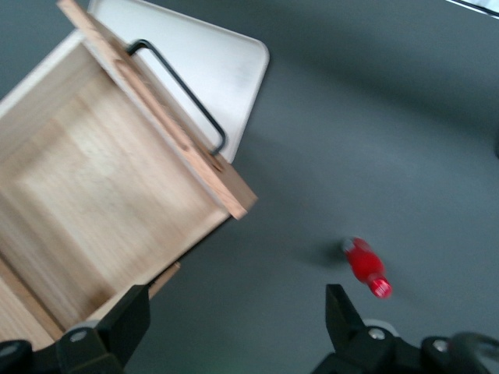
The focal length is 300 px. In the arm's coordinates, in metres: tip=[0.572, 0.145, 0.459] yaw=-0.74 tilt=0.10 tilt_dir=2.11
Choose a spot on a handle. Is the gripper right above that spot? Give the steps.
Handle: pixel (141, 43)
Where the gripper would land: (271, 189)
Gap right in the image ≈ -0.139 m
Gap up in the image ≈ 0.206 m
Image right, in the arm's axes = (cos(yaw), sin(yaw)) = (cos(-0.74), sin(-0.74)) = (0.738, -0.674)
Image up, in the arm's axes = (-sin(yaw), cos(yaw)) = (0.674, 0.738)
Move = gap right * image right + gap up * image up = -0.139 * (0.738, -0.674) + 0.206 * (0.674, 0.738) = (0.036, 0.246) m
Target = tip + move = (0.572, 0.145) + (0.036, 0.246) = (0.608, 0.391) m
Distance to move = sqrt(0.036^2 + 0.246^2) = 0.249 m
Lined up (within 0.02 m)? 0.249 >= 0.02, so no
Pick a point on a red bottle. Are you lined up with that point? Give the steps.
Red bottle: pixel (368, 268)
Where the gripper would land: (271, 189)
Gap right in the image ≈ 0.158 m
Gap up in the image ≈ -0.112 m
Image right, in the arm's axes = (cos(yaw), sin(yaw)) = (cos(-0.74), sin(-0.74)) = (0.738, -0.674)
Image up, in the arm's axes = (-sin(yaw), cos(yaw)) = (0.674, 0.738)
Move = gap right * image right + gap up * image up = 0.158 * (0.738, -0.674) + (-0.112) * (0.674, 0.738) = (0.041, -0.189) m
Target = tip + move = (0.572, 0.145) + (0.041, -0.189) = (0.613, -0.044) m
Distance to move = sqrt(0.041^2 + (-0.189)^2) = 0.193 m
Lined up (within 0.02 m)? 0.193 >= 0.02, so no
